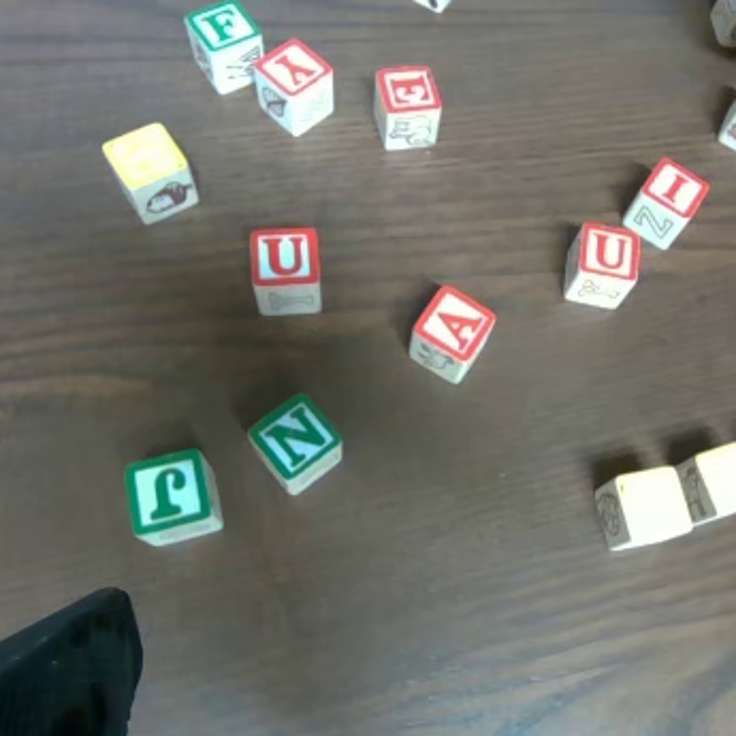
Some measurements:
**To get my fingers lined up with the yellow-topped block @ (144, 152), which way and how far do I move sideways? Use inches. No need to be exact.**
6 inches left.

**Left or right of the claw is the green block @ (295, 436)?**
Left.

**How far away along the pointing direction is the green block @ (295, 436) from the gripper fingertips? Use inches. No need to be exact.**
~7 inches.

